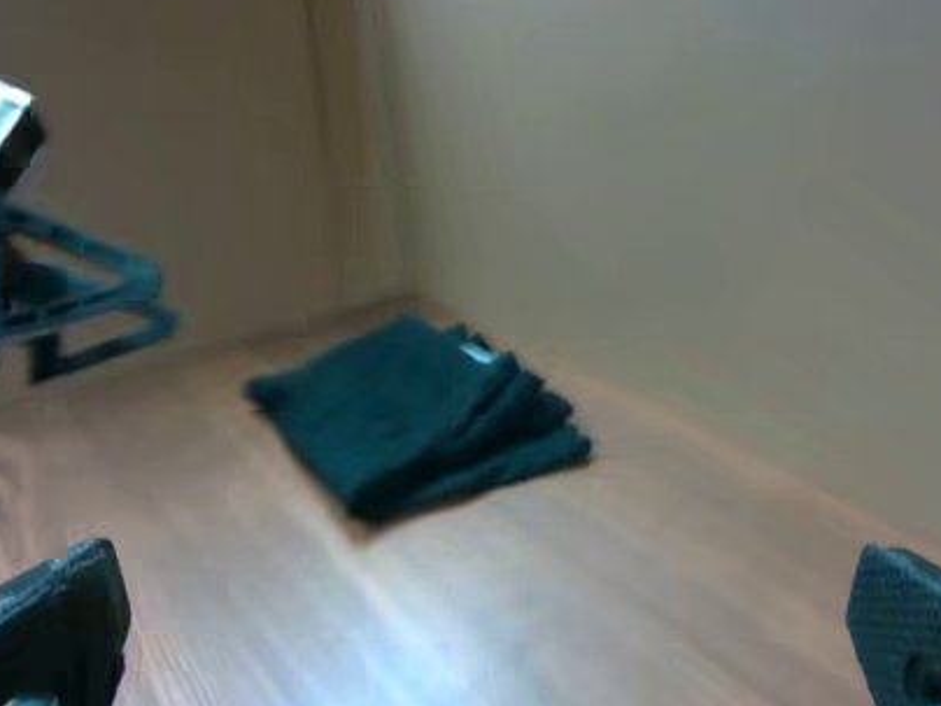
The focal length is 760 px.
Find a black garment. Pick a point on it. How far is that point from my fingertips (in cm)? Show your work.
Where the fingertips would meet: pixel (506, 582), depth ≈ 9.5 cm
Black garment: pixel (413, 415), depth ≈ 75.1 cm
Ahead = object depth − fingertip depth = 75.1 − 9.5 = 65.6 cm
Right of the fingertips ≈ -9.3 cm
Down from the fingertips ≈ 7.5 cm
Distance = √(ahead² + right² + down²) = √(65.6² + (-9.3)² + 7.5²) = 66.7 cm
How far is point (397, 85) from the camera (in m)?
1.027
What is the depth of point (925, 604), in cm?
8.1
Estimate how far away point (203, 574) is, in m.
0.595
